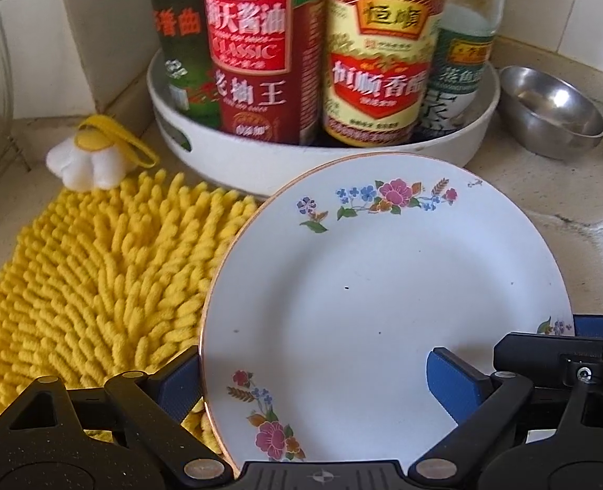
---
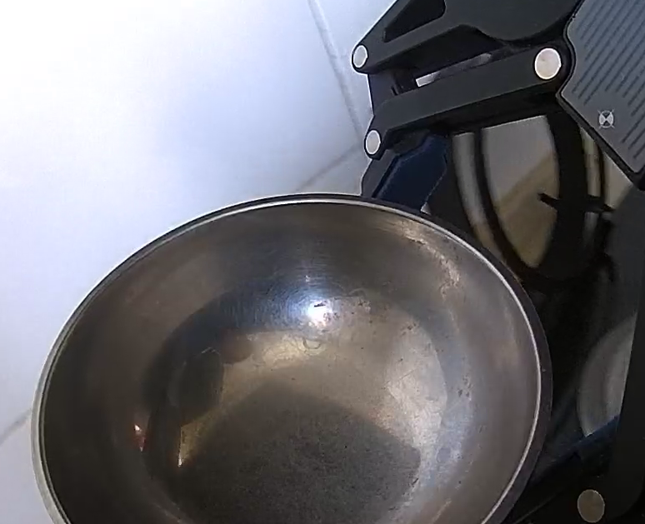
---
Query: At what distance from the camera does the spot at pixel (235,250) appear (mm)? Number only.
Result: 151
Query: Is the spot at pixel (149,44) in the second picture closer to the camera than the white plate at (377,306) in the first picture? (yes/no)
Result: No
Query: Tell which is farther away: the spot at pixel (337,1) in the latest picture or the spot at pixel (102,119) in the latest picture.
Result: spot at pixel (337,1) in the latest picture
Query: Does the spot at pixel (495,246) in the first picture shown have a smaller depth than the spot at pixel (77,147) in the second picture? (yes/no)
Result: Yes
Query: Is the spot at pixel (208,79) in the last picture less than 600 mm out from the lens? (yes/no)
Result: Yes
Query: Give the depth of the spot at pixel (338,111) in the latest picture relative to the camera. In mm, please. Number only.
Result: 432
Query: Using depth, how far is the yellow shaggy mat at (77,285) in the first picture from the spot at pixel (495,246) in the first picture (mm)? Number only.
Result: 230
